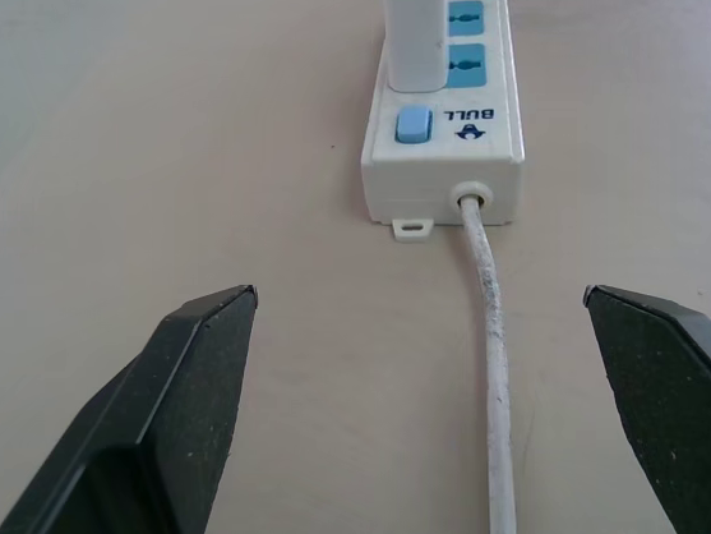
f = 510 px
### i need the depth for the spot at 604,37
(Unit: cm)
It's 26.7 centimeters away.

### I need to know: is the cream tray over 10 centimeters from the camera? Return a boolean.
I can't find the cream tray in this picture.

### How far away from the viewer does the spot at 155,32 sit? (Unit: cm)
Roughly 35.8 centimeters from the viewpoint.

